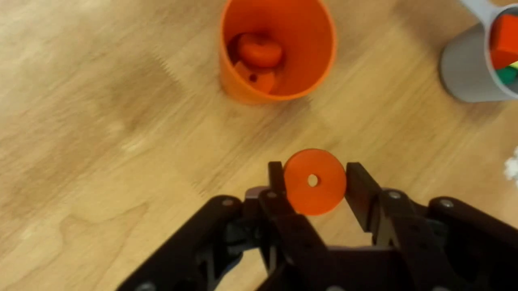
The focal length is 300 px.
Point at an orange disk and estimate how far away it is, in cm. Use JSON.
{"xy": [313, 199], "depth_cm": 16.6}
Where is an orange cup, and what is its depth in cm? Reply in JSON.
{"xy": [294, 21], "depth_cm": 22.0}
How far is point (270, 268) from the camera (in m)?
0.110
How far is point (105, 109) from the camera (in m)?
0.235
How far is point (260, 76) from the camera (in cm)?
25.9
